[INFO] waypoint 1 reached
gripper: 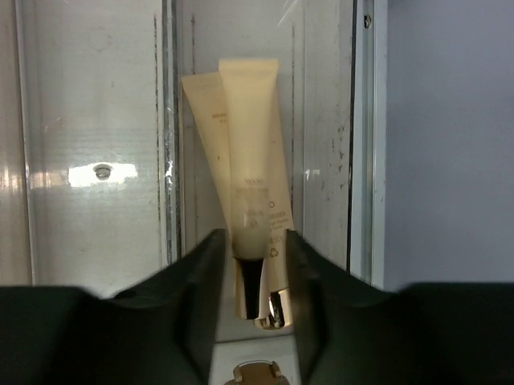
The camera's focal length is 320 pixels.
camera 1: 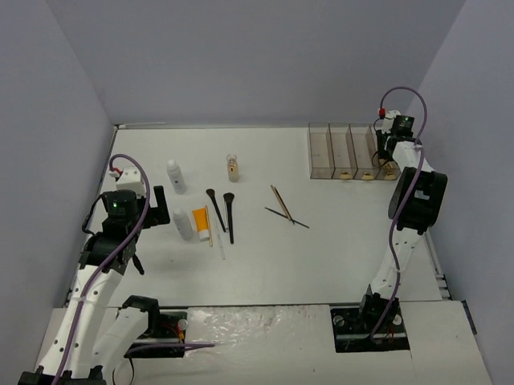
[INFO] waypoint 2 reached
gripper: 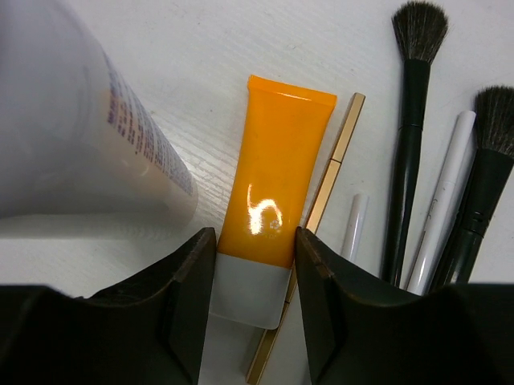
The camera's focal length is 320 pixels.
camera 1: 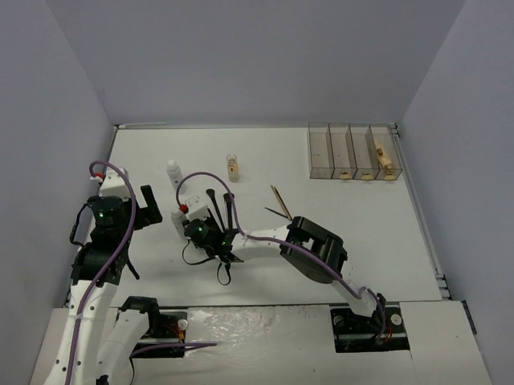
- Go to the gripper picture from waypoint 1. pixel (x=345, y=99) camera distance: 8.0 inches
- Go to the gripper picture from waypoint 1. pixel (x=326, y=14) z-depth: 7.6 inches
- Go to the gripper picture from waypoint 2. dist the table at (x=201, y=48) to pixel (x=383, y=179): 4.7 inches
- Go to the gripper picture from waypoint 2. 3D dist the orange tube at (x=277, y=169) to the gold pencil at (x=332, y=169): 1.3 inches
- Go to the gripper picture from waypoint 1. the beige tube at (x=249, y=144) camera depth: 5.6 inches
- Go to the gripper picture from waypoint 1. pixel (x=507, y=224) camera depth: 6.5 inches
